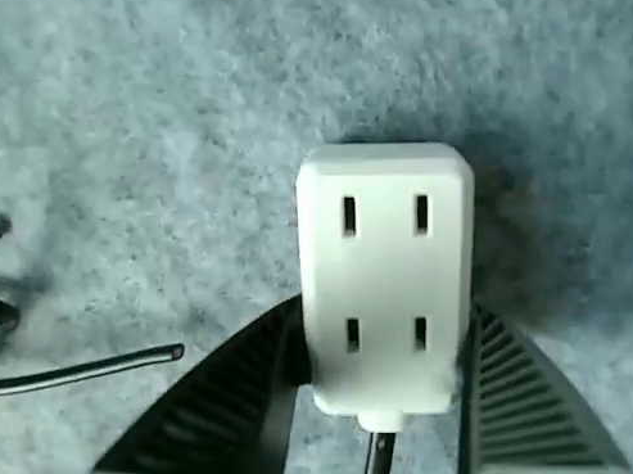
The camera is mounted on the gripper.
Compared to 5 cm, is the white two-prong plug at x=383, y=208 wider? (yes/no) no
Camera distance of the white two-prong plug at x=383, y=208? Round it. about 10 cm
